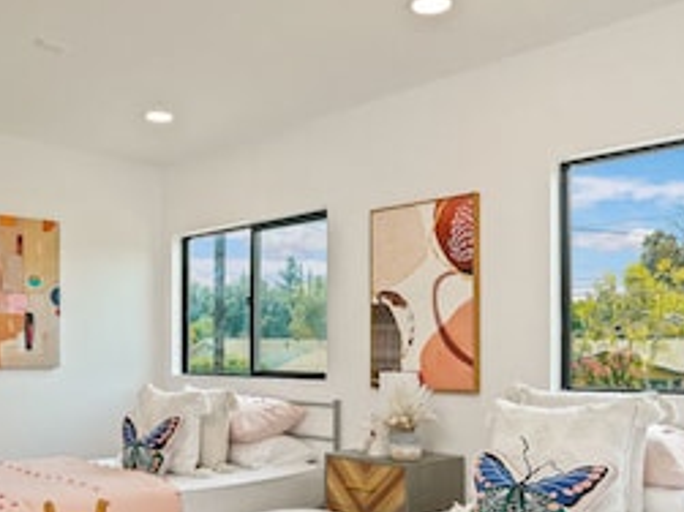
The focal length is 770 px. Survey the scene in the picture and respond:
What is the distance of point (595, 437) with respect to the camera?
2.63 meters

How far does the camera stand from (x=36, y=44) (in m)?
3.46

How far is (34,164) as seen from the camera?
4.94 metres

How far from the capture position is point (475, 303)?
3.73m

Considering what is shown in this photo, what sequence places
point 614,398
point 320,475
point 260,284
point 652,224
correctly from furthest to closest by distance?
point 260,284, point 320,475, point 652,224, point 614,398

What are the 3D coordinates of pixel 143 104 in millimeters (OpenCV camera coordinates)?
(-1117, -823, 4300)

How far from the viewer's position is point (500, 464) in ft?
8.72

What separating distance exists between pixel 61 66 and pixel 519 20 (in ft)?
6.93

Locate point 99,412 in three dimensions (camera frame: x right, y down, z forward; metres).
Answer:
(-1.69, 1.09, 5.12)

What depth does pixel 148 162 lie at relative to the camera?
5.53 m

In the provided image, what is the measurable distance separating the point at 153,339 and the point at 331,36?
2.86 meters

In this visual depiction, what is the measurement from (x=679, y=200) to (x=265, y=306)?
2.52 m

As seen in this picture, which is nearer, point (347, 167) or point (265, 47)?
point (265, 47)

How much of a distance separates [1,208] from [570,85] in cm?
339

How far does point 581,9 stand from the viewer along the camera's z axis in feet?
10.7

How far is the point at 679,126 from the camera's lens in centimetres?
321

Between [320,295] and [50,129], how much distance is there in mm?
1964

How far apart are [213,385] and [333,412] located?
117cm

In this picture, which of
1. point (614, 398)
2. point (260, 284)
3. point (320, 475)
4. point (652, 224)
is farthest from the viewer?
point (260, 284)

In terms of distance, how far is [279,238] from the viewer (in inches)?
191

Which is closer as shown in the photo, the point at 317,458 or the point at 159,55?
the point at 159,55

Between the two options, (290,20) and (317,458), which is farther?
(317,458)

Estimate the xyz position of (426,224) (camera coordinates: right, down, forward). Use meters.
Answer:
(0.41, -0.14, 3.96)
